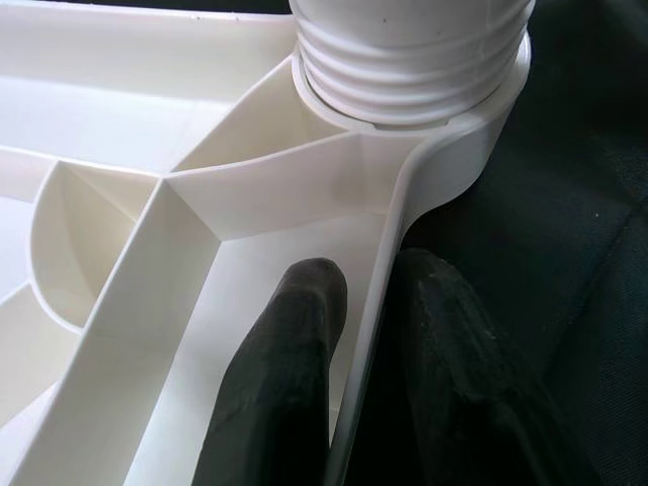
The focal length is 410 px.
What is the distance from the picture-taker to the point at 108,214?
135 millimetres

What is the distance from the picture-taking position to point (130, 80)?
7.02 inches

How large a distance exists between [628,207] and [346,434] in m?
0.102

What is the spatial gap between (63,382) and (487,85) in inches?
4.57

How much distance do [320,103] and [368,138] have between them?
0.056ft

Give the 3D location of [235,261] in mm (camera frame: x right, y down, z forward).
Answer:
(-31, 6, 136)

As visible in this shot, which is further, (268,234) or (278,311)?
(268,234)

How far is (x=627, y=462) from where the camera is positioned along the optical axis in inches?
3.47

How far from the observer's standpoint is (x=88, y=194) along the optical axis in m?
0.132

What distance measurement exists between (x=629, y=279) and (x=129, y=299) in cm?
13.1

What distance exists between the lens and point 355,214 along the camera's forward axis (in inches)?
5.15

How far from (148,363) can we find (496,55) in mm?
117

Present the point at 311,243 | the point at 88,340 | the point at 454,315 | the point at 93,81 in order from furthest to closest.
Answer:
1. the point at 93,81
2. the point at 311,243
3. the point at 88,340
4. the point at 454,315

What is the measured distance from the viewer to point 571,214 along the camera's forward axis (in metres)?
0.116

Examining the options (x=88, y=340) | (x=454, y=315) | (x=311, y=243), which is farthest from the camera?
(x=311, y=243)

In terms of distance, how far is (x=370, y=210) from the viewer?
129mm

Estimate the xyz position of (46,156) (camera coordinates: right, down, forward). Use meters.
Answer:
(-0.091, -0.028, 0.131)

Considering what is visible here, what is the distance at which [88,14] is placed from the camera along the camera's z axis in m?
0.154

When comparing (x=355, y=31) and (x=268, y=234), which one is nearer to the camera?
(x=355, y=31)

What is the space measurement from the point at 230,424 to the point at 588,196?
0.114 metres

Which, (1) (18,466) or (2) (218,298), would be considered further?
(2) (218,298)

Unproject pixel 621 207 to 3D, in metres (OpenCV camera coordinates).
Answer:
(0.082, -0.010, 0.114)

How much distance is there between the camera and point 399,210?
0.091 metres
